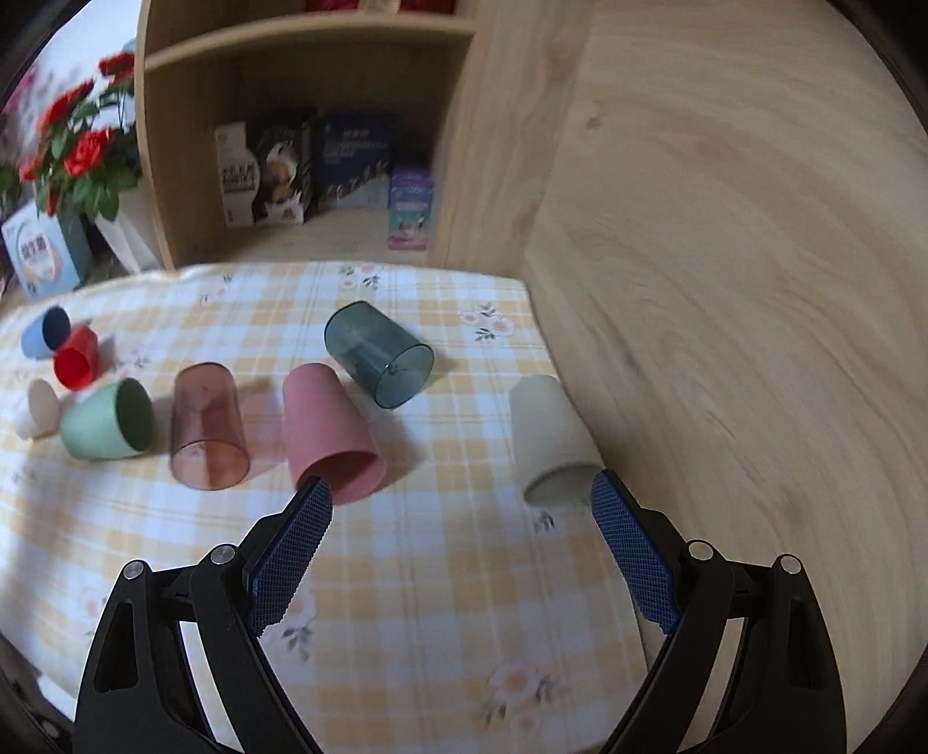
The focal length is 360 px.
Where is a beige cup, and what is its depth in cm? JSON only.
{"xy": [551, 441], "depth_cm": 26.5}
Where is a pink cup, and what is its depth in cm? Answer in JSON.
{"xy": [334, 432], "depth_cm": 23.1}
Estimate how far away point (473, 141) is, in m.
0.36
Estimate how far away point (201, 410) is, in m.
0.22
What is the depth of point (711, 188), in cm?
16.7
